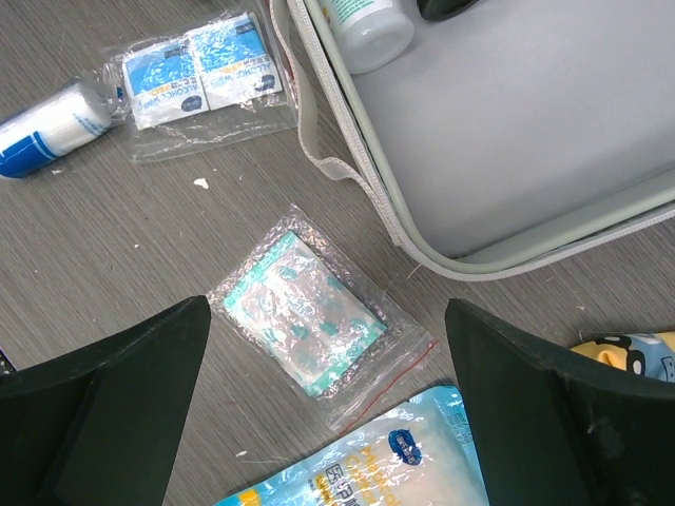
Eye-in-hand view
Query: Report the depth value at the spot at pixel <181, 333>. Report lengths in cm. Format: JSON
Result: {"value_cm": 12.5}
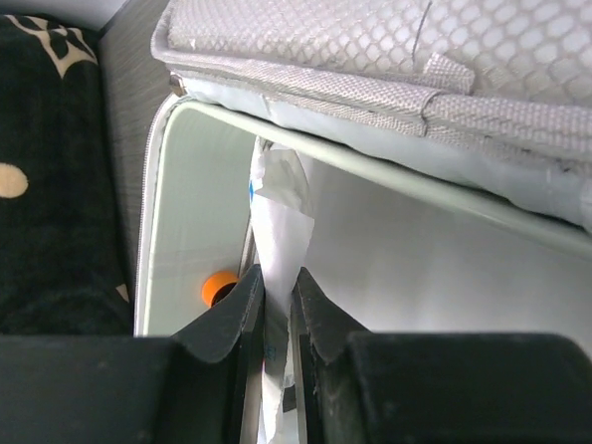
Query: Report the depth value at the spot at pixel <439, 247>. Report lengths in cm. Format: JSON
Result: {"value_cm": 17.0}
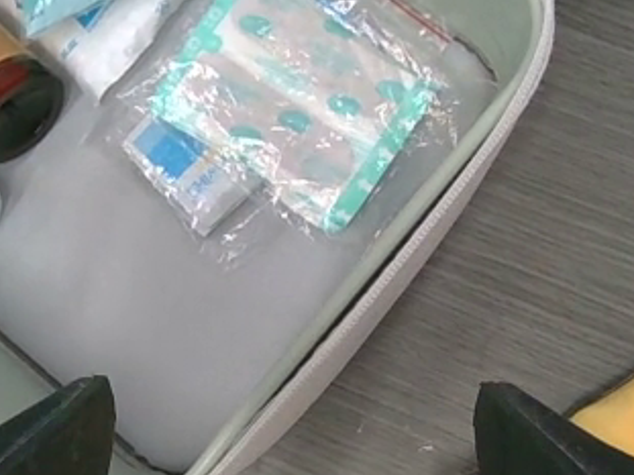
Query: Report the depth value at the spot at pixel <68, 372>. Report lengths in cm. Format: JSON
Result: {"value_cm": 30.8}
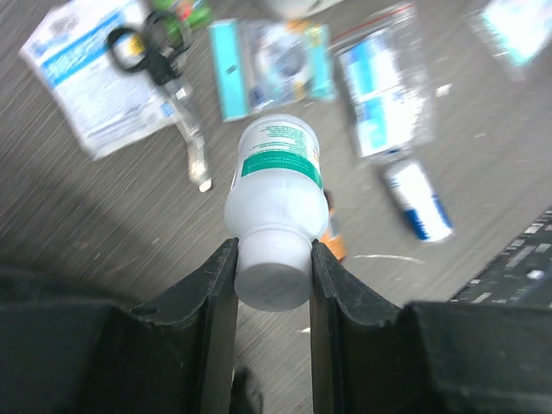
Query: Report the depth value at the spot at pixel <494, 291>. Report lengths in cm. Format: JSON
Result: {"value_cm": 39.3}
